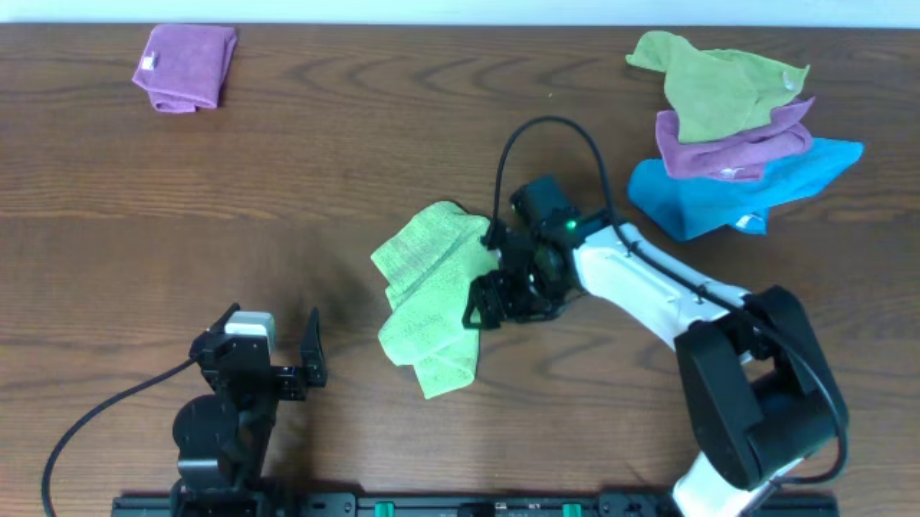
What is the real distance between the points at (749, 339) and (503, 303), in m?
0.32
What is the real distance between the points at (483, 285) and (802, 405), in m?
0.40
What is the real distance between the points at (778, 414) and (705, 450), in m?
0.07
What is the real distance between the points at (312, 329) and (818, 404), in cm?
49.5
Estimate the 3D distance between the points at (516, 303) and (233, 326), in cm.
33.2
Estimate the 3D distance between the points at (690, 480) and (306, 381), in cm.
41.6
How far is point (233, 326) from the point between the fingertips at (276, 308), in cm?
5.3
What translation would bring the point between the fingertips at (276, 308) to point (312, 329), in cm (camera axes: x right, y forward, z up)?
5.1, -3.9, -2.1
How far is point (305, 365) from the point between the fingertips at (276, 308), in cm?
9.3
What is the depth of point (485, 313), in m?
0.79
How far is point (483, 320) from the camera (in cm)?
79.0
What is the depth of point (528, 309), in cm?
78.9
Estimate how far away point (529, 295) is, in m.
0.77
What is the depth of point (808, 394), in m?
0.47
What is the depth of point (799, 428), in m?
0.47
